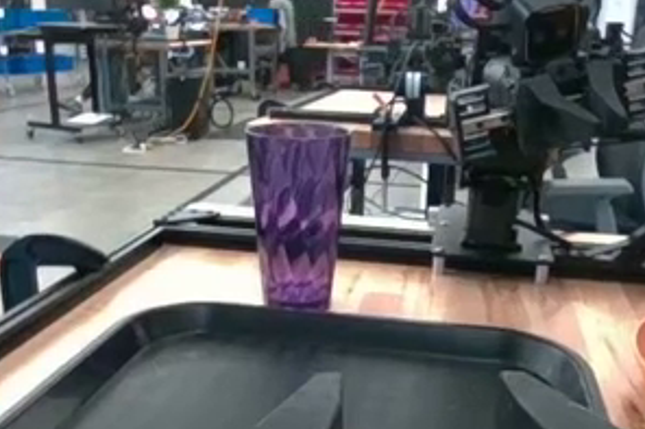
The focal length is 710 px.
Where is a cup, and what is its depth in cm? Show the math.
Location: (299, 151)
Edges: (256, 215), (341, 215)
Apparent size = 341 - 256 = 85 px
True size ≈ 7.1 cm
Depth = focal length × true size / apparent size = 710 × 7.1 / 85 = 59.3 cm
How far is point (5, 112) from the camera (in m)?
5.954
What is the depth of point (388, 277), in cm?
73.1
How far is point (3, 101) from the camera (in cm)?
606.2
